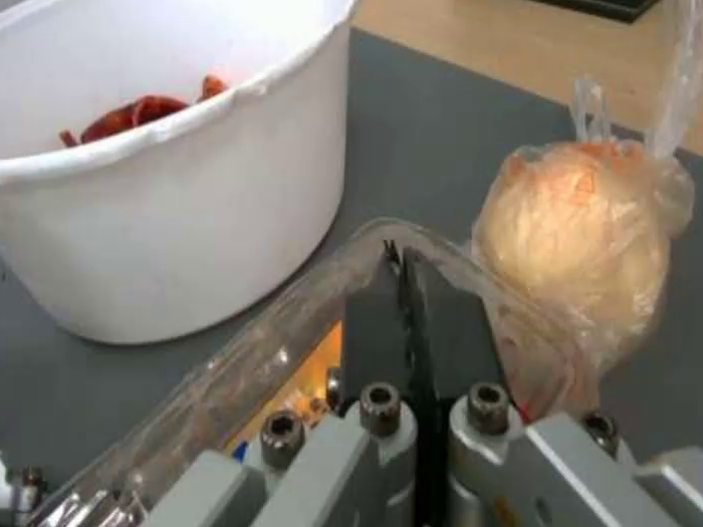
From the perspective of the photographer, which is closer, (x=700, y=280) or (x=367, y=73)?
(x=700, y=280)

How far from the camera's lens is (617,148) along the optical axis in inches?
8.33

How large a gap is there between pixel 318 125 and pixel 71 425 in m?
0.154

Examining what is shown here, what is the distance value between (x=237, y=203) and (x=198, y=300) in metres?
0.043

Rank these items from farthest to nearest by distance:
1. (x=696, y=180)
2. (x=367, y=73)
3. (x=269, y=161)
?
(x=367, y=73)
(x=696, y=180)
(x=269, y=161)

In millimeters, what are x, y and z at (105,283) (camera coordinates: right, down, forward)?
(-109, 7, 219)

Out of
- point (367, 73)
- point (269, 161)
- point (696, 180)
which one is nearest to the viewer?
point (269, 161)

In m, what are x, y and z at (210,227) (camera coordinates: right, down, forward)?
(-0.062, -0.012, 0.218)

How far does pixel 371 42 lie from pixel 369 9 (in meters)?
0.093

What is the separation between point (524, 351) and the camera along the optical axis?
0.185 metres

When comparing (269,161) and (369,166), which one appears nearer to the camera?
(269,161)

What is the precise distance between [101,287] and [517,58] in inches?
13.68

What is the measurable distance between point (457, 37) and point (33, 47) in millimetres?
337

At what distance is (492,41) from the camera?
44.0cm

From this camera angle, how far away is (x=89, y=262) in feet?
0.692

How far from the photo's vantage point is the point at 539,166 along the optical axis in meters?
0.209

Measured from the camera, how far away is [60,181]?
18.3cm

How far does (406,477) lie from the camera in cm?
8.9

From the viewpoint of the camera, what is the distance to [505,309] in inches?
7.72

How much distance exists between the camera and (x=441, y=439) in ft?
0.312

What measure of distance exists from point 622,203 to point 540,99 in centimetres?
18.9

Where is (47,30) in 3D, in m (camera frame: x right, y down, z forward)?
(-0.200, -0.115, 0.327)

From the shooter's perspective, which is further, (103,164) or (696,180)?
(696,180)
